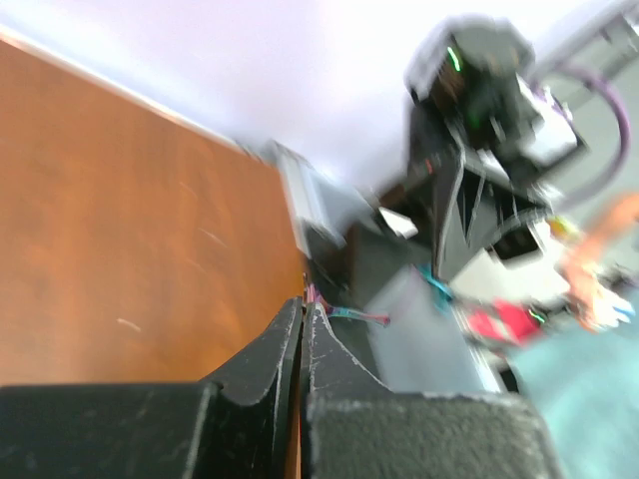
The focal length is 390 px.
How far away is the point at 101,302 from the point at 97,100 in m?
0.31

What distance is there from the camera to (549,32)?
75.2cm

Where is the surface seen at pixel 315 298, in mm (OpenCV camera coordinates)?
(-18, 90, 627)

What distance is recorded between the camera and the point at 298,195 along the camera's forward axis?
767 millimetres

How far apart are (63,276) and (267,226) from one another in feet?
1.06

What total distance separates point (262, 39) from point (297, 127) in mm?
192

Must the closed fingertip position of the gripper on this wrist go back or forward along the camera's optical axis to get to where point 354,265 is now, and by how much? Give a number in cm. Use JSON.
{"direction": "forward", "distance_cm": 18.5}

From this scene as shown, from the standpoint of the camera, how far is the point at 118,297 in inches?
15.64

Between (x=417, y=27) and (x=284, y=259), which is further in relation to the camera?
(x=417, y=27)

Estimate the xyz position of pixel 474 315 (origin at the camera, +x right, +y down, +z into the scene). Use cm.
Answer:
(40.6, 19.9, 105.8)

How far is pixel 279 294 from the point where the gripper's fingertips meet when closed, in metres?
0.43

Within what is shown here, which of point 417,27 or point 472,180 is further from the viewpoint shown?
point 417,27

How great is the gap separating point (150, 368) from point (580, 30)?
0.95 meters

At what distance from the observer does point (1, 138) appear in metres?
0.40

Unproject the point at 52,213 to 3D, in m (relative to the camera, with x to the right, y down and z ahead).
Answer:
(-0.281, -0.030, 0.396)

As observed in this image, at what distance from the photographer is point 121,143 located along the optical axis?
0.52m

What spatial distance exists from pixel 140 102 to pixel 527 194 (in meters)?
0.56

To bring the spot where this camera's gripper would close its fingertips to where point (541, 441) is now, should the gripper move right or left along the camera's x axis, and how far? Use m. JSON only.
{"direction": "right", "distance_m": 0.026}

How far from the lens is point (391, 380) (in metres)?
0.65

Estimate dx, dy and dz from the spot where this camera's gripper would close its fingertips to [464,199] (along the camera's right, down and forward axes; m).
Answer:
(0.104, -0.055, 0.120)

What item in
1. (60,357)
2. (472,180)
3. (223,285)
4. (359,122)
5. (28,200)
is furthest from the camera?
(359,122)

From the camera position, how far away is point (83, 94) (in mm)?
515

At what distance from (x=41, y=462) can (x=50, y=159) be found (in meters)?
0.50

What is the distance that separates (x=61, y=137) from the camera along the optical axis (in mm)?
453

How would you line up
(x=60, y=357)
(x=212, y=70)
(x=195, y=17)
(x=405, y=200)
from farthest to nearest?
(x=212, y=70), (x=195, y=17), (x=60, y=357), (x=405, y=200)

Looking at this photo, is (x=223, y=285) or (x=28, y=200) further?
(x=223, y=285)

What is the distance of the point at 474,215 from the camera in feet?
0.88
